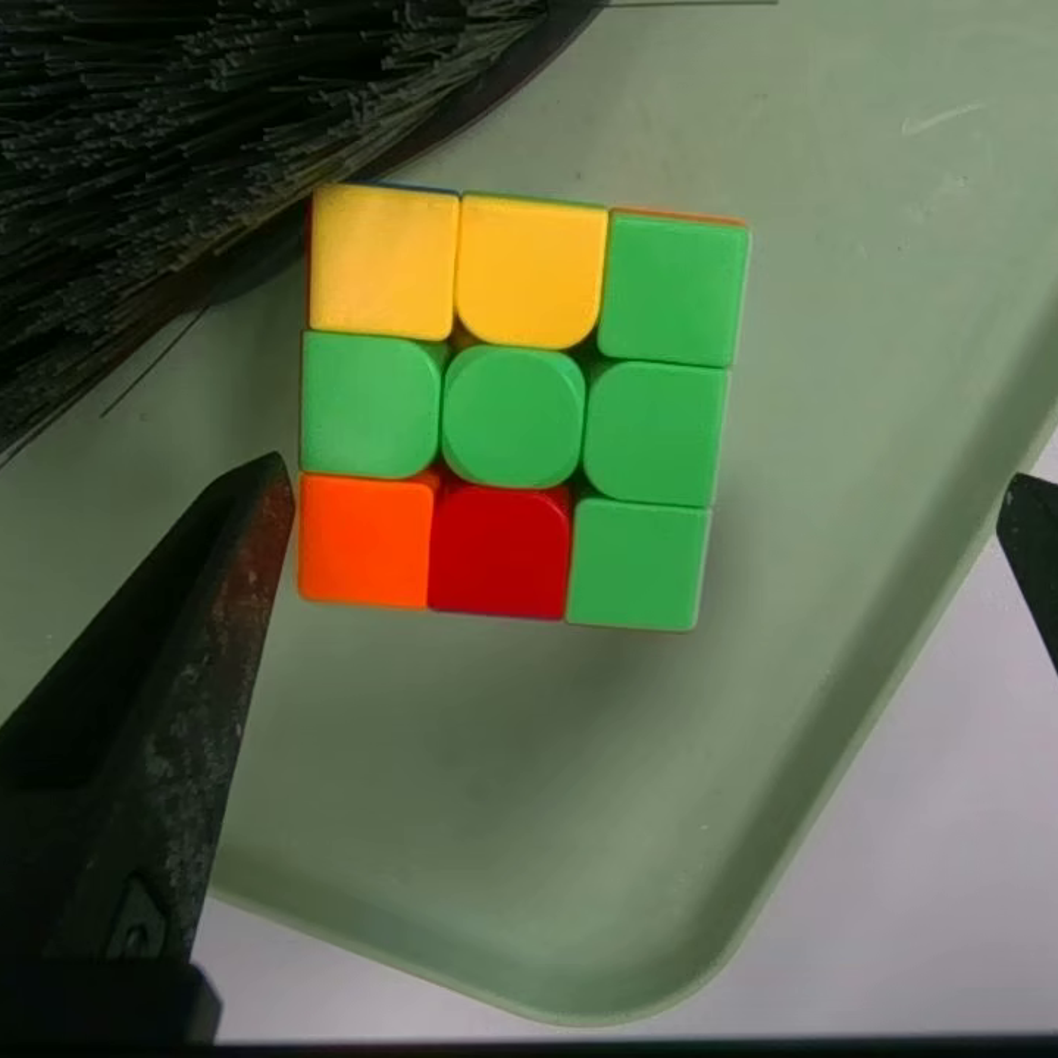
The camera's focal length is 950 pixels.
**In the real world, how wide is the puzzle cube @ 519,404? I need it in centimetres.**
5.4cm.

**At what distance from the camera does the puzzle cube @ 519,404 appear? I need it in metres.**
0.123m.

